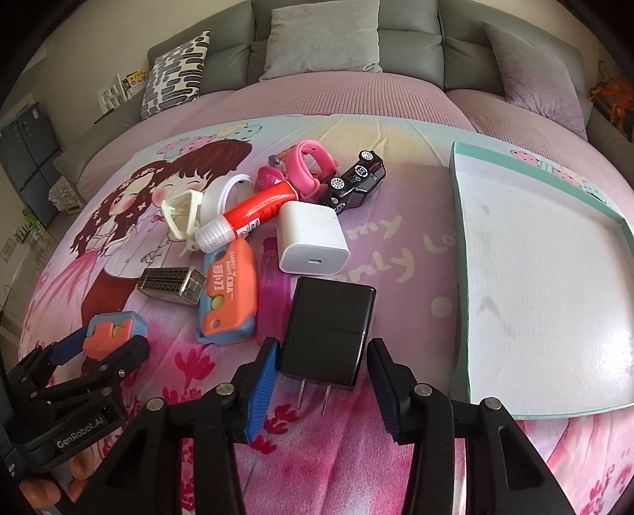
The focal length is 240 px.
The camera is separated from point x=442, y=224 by 17.1 cm.
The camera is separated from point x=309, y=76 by 52.3 cm.
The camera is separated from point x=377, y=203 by 19.1 cm.
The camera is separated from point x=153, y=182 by 26.4 cm.
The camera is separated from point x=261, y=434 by 10.8 cm.
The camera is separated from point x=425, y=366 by 11.9 cm.
